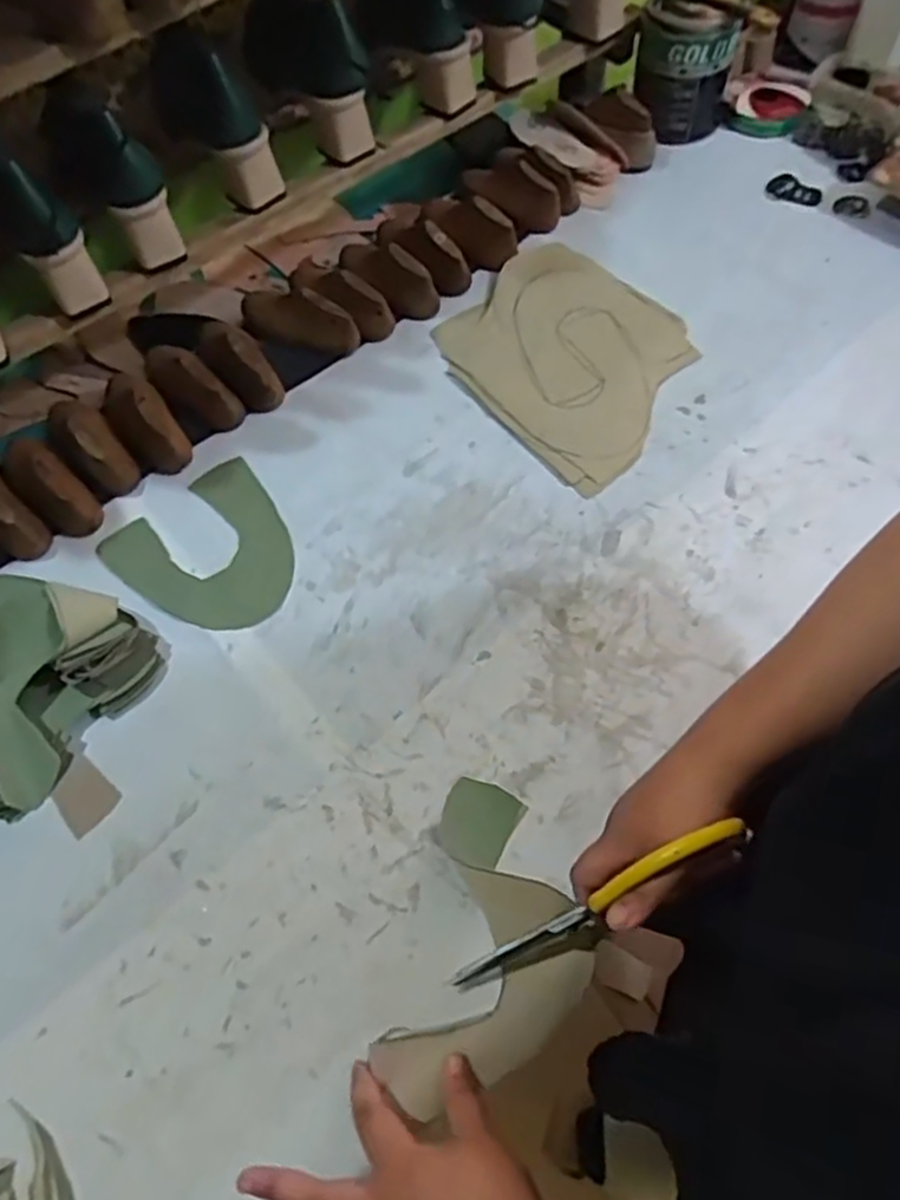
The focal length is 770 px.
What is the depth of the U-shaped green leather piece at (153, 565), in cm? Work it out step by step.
Opposite edges: (128, 587), (269, 495)
Actual size ≈ 15.2 cm
Apparent size = √((269 - 128)² + (587 - 495)²) = 168 px
Depth = focal length · actual size / apparent size = 770 · 15.2 / 168 = 69.7 cm
